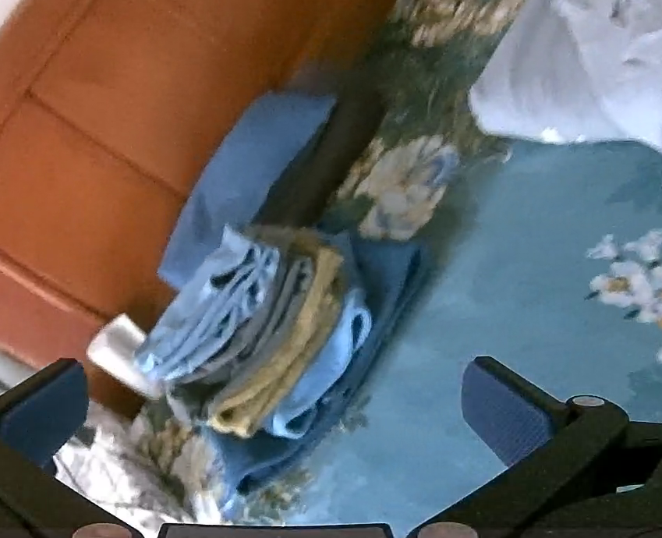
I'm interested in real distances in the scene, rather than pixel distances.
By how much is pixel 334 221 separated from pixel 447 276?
0.965 feet

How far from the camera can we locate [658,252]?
1.632ft

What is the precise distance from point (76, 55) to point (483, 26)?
0.73 m

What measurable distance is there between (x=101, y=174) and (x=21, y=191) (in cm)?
15.0

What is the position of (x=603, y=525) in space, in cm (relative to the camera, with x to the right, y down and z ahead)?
(3.3, 3.1, 5.9)

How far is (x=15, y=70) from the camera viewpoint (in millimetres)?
904

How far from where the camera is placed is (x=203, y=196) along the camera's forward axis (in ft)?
3.27

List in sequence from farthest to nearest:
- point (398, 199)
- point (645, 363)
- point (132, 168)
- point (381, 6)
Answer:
point (381, 6), point (132, 168), point (398, 199), point (645, 363)

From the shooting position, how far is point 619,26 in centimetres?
57.7

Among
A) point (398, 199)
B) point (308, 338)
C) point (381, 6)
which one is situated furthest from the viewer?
point (381, 6)

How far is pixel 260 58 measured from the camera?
109.4 cm

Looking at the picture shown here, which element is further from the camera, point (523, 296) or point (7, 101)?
point (7, 101)

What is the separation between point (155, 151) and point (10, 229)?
0.30 meters

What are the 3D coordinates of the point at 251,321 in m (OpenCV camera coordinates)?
(-0.093, 0.063, 0.686)

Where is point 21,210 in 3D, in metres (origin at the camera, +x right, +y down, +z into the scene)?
(-0.538, -0.098, 0.914)

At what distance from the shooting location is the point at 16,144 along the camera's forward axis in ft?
2.98

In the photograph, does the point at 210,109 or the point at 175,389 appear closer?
the point at 175,389

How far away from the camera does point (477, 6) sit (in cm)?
95.8

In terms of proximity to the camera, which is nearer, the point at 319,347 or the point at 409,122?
the point at 319,347

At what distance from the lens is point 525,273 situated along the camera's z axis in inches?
24.29

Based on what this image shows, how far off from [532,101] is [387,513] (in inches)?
19.33

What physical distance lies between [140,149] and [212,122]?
0.15 m

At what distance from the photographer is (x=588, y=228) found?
577 mm
